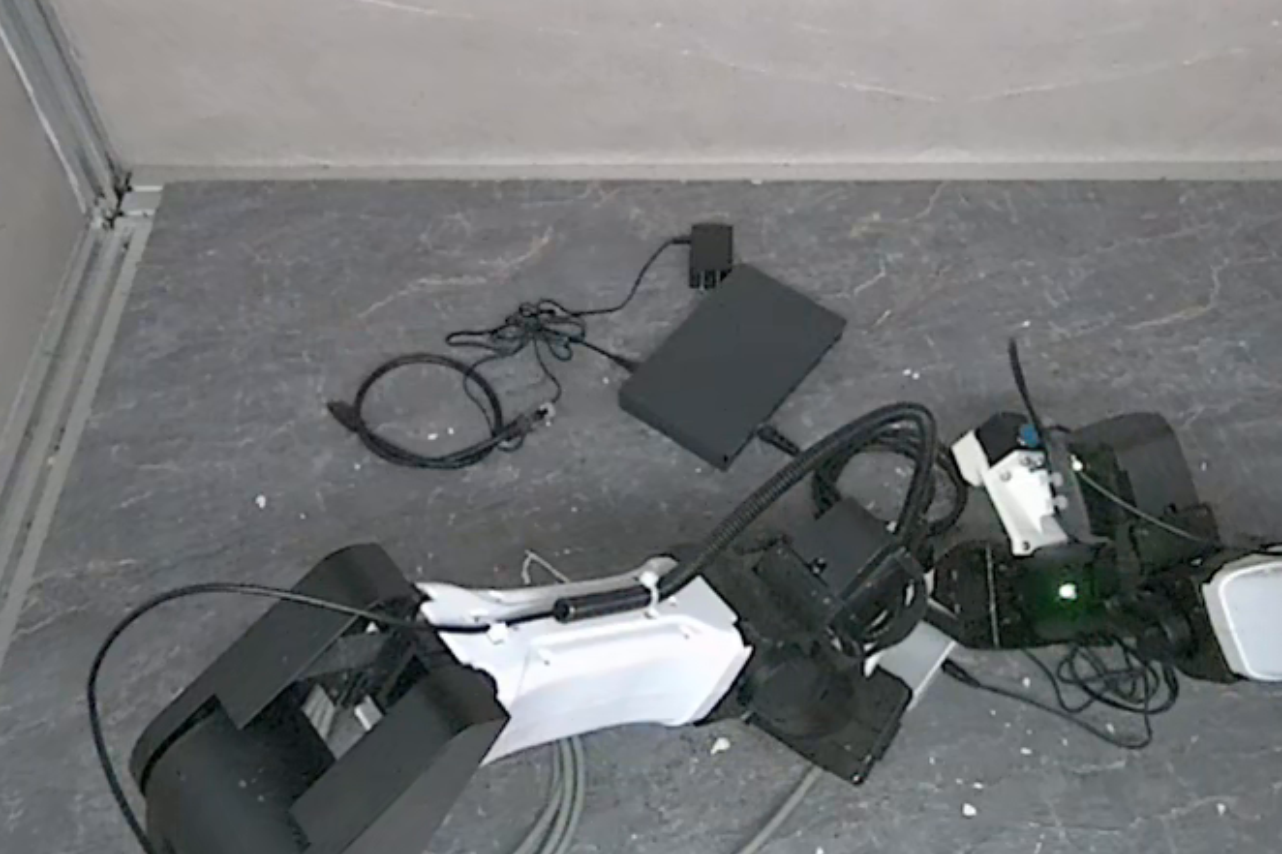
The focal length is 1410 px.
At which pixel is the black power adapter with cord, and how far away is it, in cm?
(711, 248), 117.2 cm
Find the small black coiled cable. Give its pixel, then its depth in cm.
(349, 409), 106.6 cm
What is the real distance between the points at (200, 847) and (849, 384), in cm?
67.5
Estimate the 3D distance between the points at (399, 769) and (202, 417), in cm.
65.8
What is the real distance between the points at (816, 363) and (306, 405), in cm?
39.3
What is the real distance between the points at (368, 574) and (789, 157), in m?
0.802
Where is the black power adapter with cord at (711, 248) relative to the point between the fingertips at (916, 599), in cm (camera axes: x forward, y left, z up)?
21.4, 13.9, 24.5
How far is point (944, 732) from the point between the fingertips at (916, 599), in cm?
8.8
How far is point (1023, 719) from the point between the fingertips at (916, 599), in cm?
10.2
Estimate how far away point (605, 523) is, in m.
1.020
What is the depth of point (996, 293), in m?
1.160
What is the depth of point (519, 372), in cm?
110.4
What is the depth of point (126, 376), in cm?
110.2
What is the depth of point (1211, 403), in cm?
108.6
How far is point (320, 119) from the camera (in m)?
1.225
